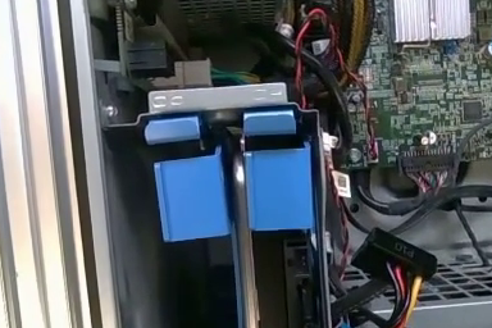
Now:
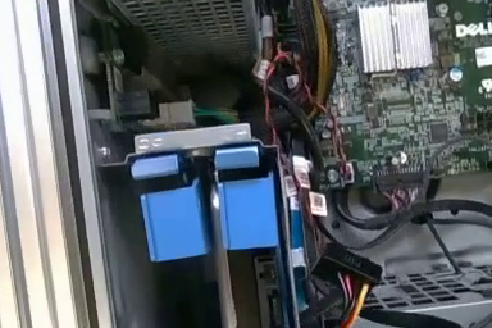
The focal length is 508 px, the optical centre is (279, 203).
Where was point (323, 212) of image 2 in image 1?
[347, 193]
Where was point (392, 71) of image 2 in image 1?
[426, 41]
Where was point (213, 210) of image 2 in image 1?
[236, 185]
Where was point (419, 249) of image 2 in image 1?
[442, 237]
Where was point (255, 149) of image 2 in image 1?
[291, 113]
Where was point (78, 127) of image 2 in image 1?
[83, 78]
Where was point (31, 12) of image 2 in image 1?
out of view
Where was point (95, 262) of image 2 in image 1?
[98, 239]
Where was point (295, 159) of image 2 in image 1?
[321, 133]
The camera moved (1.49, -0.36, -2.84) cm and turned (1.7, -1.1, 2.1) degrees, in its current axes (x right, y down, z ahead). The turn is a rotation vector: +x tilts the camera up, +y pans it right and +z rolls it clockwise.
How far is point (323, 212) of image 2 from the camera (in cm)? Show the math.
In image 1: (347, 193)
Lens distortion: small
Corrected for the turn = (347, 193) rotated by (-1.7, 1.1, -2.1) degrees = (357, 205)
Parallax in x = 357 - 323 = 34 px
Pixels from centre = 357 - 279 = 78 px
Depth = (focal length * move right - pixels from centre * move ahead) / parallax = (508 * 1.49 - 78 * (-2.84)) / 34 = (756.92 - (-221.52)) / 34 = 978.44 / 34 = 28.8 cm
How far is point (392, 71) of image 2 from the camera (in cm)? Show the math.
In image 1: (426, 41)
Lens distortion: small
Corrected for the turn = (426, 41) rotated by (-1.7, 1.1, -2.1) degrees = (429, 51)
Parallax in x = 429 - 392 = 37 px
Pixels from centre = 429 - 279 = 150 px
Depth = (focal length * move right - pixels from centre * move ahead) / parallax = (508 * 1.49 - 150 * (-2.84)) / 37 = (756.92 - (-426)) / 37 = 1182.92 / 37 = 32.0 cm
